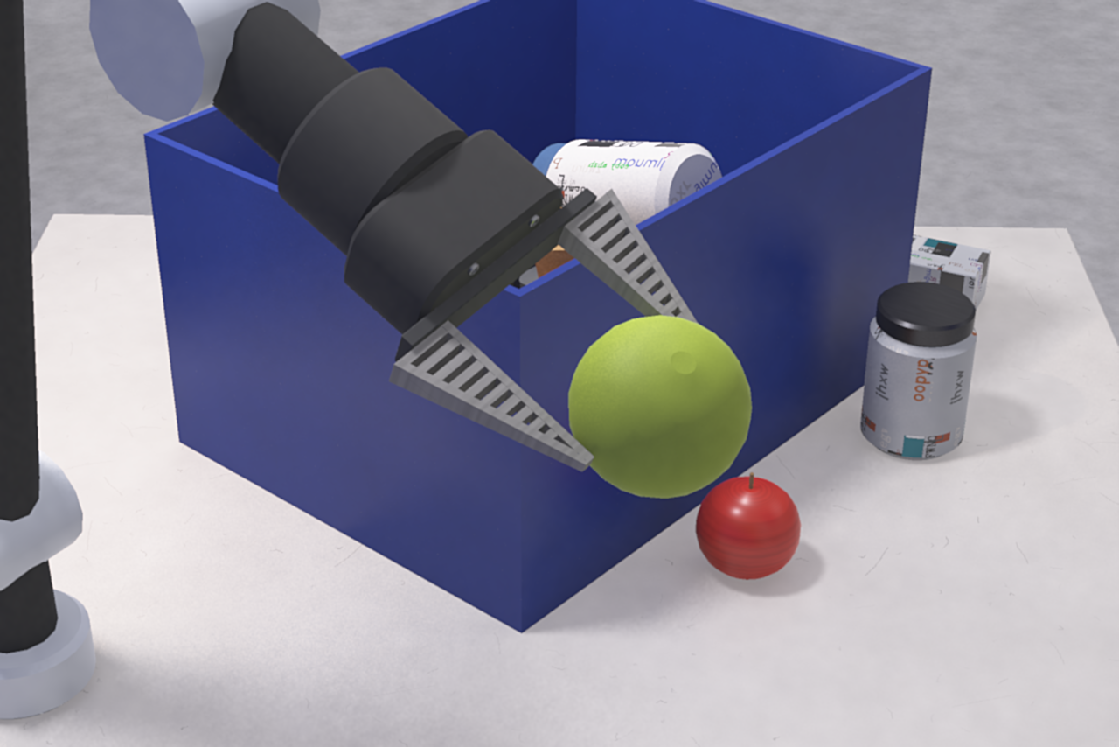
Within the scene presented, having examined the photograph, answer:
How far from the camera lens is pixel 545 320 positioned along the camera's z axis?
1.020 m

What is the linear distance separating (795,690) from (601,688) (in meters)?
0.107

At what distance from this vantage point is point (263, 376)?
3.870ft

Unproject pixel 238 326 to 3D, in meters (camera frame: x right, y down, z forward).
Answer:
(-0.194, -0.028, 1.176)

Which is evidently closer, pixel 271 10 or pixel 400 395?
pixel 271 10

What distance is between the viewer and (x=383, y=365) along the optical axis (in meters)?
1.095

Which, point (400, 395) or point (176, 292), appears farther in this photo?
point (176, 292)

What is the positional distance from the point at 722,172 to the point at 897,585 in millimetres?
377

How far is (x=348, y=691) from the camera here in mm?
1067

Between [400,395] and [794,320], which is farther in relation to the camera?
[794,320]

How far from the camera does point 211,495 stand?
4.018 feet

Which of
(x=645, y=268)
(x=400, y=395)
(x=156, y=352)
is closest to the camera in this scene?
(x=645, y=268)

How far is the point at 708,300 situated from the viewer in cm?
114.1

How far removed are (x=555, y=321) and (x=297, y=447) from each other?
23.5cm

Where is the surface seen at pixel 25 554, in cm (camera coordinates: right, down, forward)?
(-27.5, 9.3, 100.5)

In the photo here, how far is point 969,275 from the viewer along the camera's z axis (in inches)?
55.05

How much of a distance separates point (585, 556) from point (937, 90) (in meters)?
2.619

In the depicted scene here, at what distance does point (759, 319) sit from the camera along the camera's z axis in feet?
3.921

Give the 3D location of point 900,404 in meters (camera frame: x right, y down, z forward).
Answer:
(0.216, 0.020, 1.238)

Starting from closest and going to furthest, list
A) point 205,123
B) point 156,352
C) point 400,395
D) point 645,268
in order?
point 645,268, point 400,395, point 205,123, point 156,352

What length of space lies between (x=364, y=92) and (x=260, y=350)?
0.472 metres

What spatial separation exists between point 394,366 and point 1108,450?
719mm

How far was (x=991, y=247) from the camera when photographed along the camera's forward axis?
1.515m
